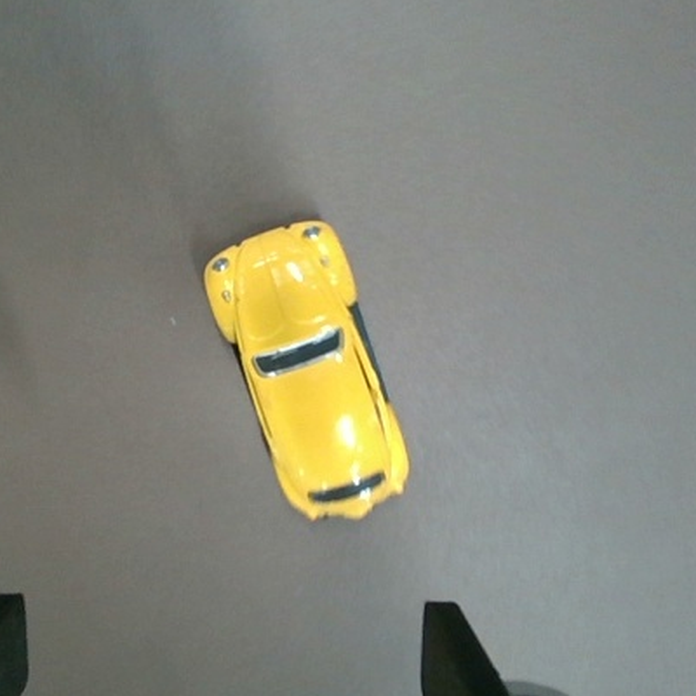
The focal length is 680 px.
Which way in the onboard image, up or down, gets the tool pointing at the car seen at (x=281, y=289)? up
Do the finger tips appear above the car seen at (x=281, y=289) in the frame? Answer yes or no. no
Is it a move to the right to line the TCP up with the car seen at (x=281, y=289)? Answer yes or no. yes
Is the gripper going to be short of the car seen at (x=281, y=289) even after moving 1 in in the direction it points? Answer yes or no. yes
